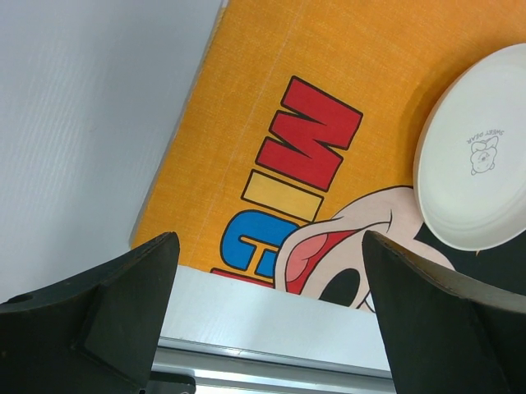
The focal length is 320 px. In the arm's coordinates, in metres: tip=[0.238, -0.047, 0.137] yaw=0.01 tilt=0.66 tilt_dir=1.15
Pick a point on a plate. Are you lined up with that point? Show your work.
Plate: pixel (470, 159)
Spot straight below the gripper: (224, 181)
Gap right in the image ≈ 0.248 m
Gap up in the image ≈ 0.007 m
Image right, in the arm's axes = (cos(yaw), sin(yaw)) = (cos(0.01), sin(0.01)) = (1.000, 0.010)
Image up, in the arm's axes = (-sin(yaw), cos(yaw)) = (-0.010, 1.000)
Move = gap right * image right + gap up * image up = 0.248 * (1.000, 0.010) + 0.007 * (-0.010, 1.000) = (0.248, 0.009) m
Goal = tip + move = (0.238, -0.047) + (0.248, 0.009) = (0.486, -0.038) m
Distance to move = sqrt(0.248^2 + 0.009^2) = 0.248 m
Lined up (within 0.02 m)? 0.248 >= 0.02, so no
